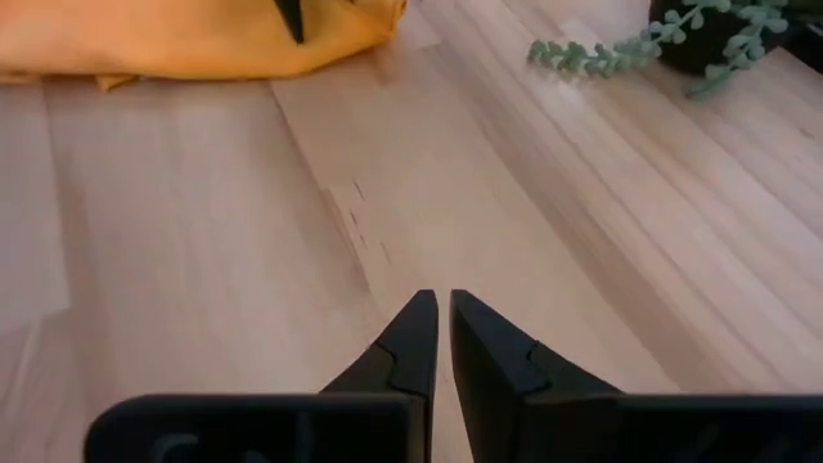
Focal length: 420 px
<question>How much should the claw move across and up or down to aim at the orange cloth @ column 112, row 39?</question>
<answer>Left 20.5 cm and up 8.0 cm</answer>
<question>What's the range from the camera to the orange cloth?</question>
<answer>About 27.2 cm</answer>
